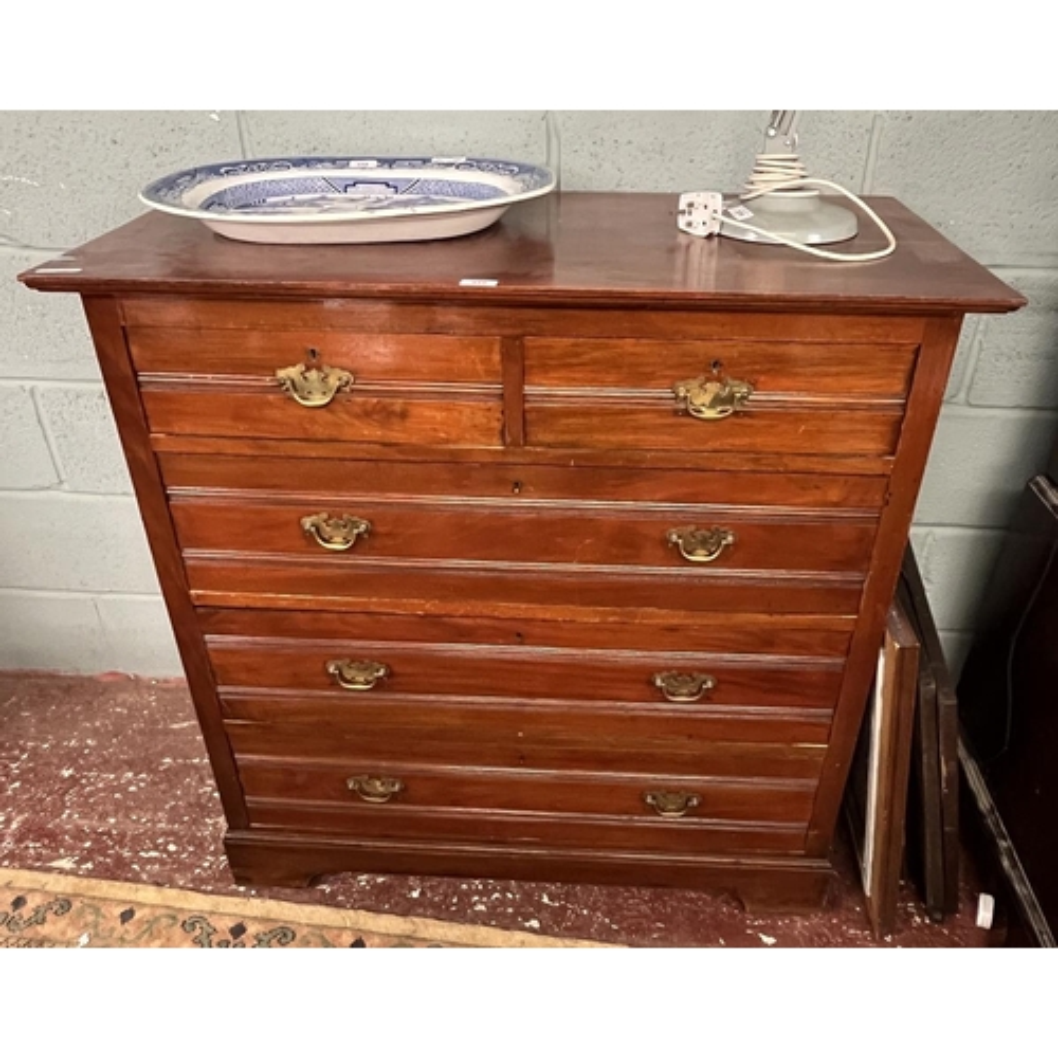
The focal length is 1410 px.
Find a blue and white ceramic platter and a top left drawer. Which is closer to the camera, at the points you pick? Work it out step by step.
Blue and white ceramic platter: pixel (348, 195), depth ≈ 178.5 cm
Top left drawer: pixel (318, 386), depth ≈ 160.5 cm
Depths: 160.5 < 178.5
Closer to the camera: top left drawer
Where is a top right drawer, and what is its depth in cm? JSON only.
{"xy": [716, 396], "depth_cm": 157.2}
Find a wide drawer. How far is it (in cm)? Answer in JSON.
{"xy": [513, 485], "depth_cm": 165.2}
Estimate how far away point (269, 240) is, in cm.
165.2
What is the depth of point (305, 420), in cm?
163.3
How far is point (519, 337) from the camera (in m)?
1.559
